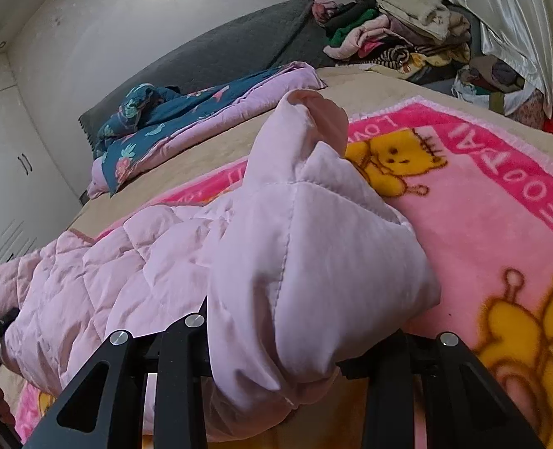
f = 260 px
Prompt: Which one's nearer, the spot at (169, 11) or the spot at (357, 11)? Reply in plain English.
Response: Comparing how far the spot at (169, 11) and the spot at (357, 11) are from the camera, the nearer is the spot at (357, 11).

Prompt: the depth at the spot at (124, 176)? Reply in plain English.
Response: The depth at the spot at (124, 176) is 111.6 centimeters.

Prompt: How much extra distance from the camera does the spot at (373, 67) have compared with the spot at (98, 377)? Reply in plain English.
Response: Taking the spot at (98, 377) as the reference, the spot at (373, 67) is farther away by 103.6 centimeters.

Prompt: Checking: how far is the spot at (373, 67) from the spot at (409, 250)? Reply in plain English.
Response: The distance from the spot at (373, 67) to the spot at (409, 250) is 139.2 centimeters.

Prompt: Compare the depth of the spot at (135, 172) and the spot at (409, 250). Which is farther? Reply in plain English.
Response: From the camera's viewpoint, the farther of the spot at (135, 172) and the spot at (409, 250) is the spot at (135, 172).

